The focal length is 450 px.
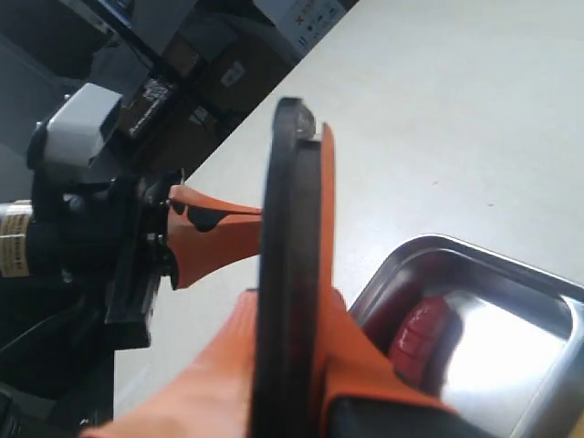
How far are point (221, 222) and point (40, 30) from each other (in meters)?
2.564

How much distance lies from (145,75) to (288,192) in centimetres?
191.5

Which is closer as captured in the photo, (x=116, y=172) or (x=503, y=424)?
(x=503, y=424)

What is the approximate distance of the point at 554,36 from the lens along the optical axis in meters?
0.460

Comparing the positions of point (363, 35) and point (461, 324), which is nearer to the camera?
point (461, 324)

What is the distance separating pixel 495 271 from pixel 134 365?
1.612 feet

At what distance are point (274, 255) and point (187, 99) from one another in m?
1.916

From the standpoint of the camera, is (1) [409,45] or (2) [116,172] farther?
(2) [116,172]

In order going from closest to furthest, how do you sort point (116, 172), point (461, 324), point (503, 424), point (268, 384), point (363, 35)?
point (268, 384), point (503, 424), point (461, 324), point (363, 35), point (116, 172)

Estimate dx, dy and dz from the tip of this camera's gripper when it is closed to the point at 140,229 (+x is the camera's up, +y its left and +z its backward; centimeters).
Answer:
(1.4, 8.9, -14.8)

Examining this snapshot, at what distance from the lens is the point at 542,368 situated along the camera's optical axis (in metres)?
0.284

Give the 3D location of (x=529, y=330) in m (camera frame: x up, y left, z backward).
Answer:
(-0.087, -0.159, -0.303)

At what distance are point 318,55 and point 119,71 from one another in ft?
4.115

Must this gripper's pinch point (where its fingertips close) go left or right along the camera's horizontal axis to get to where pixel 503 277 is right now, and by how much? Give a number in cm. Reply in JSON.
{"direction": "right", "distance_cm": 14.0}

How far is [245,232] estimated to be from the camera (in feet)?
0.931

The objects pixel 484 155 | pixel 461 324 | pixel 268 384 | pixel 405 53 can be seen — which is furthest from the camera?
pixel 405 53

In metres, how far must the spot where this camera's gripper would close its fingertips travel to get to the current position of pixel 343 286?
0.325

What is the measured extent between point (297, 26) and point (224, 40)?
2.186ft

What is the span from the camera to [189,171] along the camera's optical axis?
178.9 centimetres

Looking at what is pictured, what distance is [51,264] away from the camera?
26.6cm

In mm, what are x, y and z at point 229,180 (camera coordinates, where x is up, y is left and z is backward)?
(34, 104, -763)

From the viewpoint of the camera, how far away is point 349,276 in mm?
441

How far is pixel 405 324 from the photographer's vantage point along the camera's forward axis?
1.097 feet

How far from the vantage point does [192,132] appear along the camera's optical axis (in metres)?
1.840

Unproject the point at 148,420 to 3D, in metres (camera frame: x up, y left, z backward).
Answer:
(-0.030, 0.020, -0.063)

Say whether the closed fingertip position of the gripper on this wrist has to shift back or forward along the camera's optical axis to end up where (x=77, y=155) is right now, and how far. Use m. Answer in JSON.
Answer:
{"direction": "forward", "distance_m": 0.120}

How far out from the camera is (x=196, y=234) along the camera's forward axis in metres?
0.275
